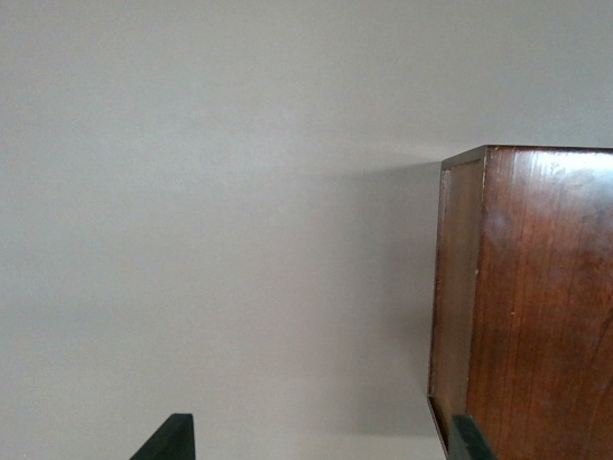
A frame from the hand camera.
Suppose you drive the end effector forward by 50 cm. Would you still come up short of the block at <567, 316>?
no
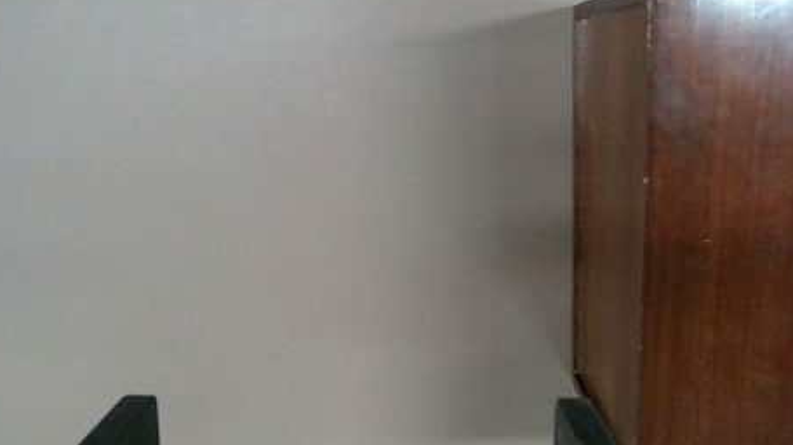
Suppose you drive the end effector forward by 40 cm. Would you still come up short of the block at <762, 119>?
no
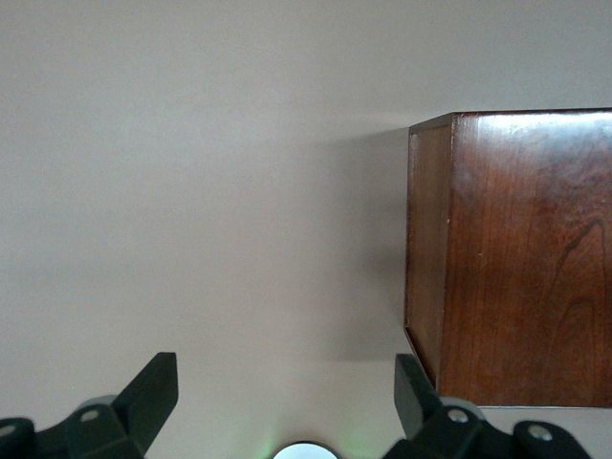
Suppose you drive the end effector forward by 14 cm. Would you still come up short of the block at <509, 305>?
yes
